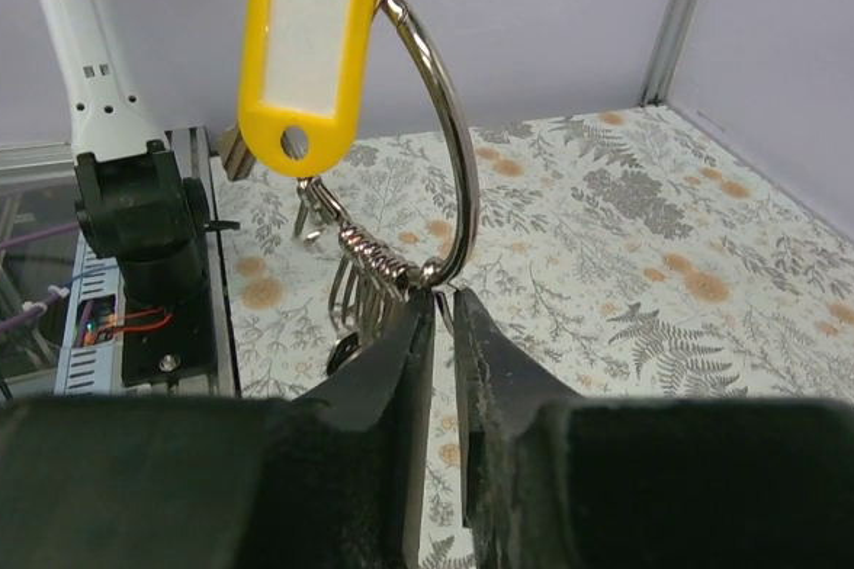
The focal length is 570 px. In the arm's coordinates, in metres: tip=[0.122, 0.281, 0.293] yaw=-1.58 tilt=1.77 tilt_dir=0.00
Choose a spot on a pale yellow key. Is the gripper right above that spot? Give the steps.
Pale yellow key: at (307, 23)
Going straight down, the gripper lands: below the image
Gap right in the image ≈ -0.029 m
Gap up in the image ≈ -0.006 m, after correcting for the viewing angle (in raw pixels, the point is above the landing spot)
Image right, in the arm's axes = (cos(yaw), sin(yaw)) = (cos(-1.58), sin(-1.58)) = (-0.009, -1.000)
Image up, in the arm's axes = (-sin(yaw), cos(yaw)) = (1.000, -0.009)
Move = gap right * image right + gap up * image up = -0.029 * (-0.009, -1.000) + (-0.006) * (1.000, -0.009) = (-0.006, 0.029) m
Goal = tip + move = (0.122, 0.281) + (-0.006, 0.029) = (0.116, 0.310) m
Distance to move = sqrt((-0.006)^2 + 0.029^2) = 0.030 m
Lined up (within 0.02 m)? 0.030 >= 0.02, so no
